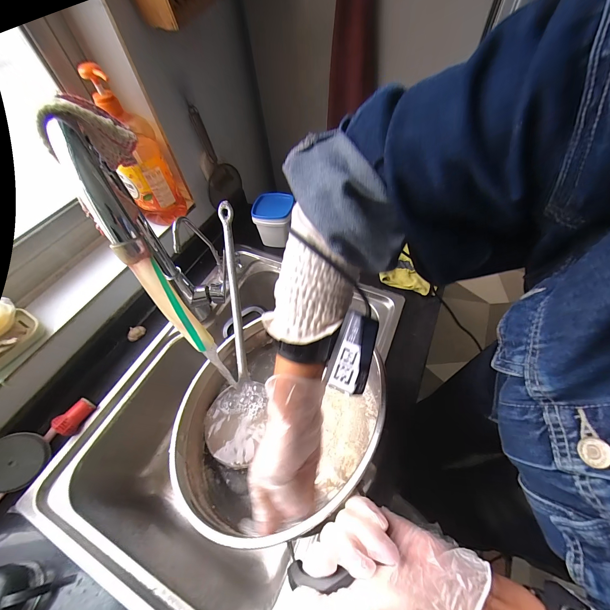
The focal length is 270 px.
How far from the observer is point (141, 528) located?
47.9 centimetres

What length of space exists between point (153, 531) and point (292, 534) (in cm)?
41.2

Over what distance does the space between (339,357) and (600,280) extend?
163 millimetres

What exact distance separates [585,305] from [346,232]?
138mm

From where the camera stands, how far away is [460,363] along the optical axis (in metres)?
1.292

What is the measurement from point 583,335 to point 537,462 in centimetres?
9.9

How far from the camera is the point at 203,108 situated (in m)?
0.790

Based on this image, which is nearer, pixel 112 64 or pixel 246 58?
pixel 112 64

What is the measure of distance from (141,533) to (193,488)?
0.261 m

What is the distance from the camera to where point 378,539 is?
0.204m

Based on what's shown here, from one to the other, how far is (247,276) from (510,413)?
559mm

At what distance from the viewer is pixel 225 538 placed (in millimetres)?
257

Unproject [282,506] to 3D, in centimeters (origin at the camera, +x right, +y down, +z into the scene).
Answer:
(-2.0, 18.4, 25.1)

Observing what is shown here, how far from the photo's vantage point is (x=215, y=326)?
0.592 m

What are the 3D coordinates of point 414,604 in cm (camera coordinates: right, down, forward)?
(6.9, 18.9, 17.3)

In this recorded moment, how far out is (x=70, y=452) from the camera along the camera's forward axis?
462mm

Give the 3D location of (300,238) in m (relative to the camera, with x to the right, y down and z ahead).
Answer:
(-0.004, -0.056, 0.232)

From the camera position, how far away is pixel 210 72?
2.215 ft

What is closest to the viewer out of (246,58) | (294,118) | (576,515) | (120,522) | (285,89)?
(576,515)

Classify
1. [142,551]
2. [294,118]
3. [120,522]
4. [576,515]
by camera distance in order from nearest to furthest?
1. [576,515]
2. [142,551]
3. [120,522]
4. [294,118]

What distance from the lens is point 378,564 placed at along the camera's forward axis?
0.199 meters

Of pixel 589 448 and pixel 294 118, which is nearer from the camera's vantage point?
pixel 589 448

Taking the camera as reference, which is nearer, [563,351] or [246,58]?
[563,351]
